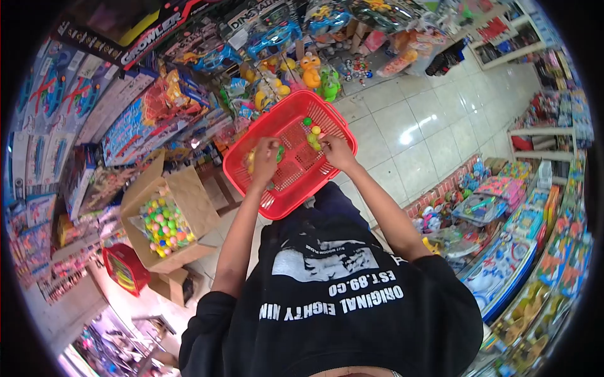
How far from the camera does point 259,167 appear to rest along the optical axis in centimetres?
54.9

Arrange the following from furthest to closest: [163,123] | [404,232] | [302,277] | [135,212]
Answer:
1. [135,212]
2. [163,123]
3. [404,232]
4. [302,277]

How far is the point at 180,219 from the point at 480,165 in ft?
8.161

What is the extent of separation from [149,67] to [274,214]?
61.6cm

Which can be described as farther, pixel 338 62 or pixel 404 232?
pixel 338 62

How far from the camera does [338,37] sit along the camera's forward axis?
1.058m

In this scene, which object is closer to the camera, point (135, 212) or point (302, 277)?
point (302, 277)

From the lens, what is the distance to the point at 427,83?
1369 mm

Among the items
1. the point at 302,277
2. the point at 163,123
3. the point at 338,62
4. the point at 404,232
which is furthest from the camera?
the point at 338,62

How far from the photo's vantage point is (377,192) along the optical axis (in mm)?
466

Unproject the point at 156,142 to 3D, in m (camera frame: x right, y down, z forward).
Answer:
(-0.538, -0.171, 0.546)

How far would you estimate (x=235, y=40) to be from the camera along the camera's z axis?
13.89 inches

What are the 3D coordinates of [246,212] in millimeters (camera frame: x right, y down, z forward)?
(-146, 60, 488)

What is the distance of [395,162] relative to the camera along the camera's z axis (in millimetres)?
1487

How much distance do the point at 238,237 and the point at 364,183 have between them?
1.147 ft

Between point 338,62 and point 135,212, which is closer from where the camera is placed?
point 135,212

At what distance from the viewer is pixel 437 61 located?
957mm

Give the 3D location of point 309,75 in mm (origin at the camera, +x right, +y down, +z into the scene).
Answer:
(32, -524, 781)

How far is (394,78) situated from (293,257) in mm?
1719

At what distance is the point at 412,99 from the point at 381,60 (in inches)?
17.44

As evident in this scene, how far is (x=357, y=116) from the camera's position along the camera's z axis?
142.8 centimetres

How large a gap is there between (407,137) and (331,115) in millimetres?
1199

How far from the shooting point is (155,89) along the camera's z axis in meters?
0.374
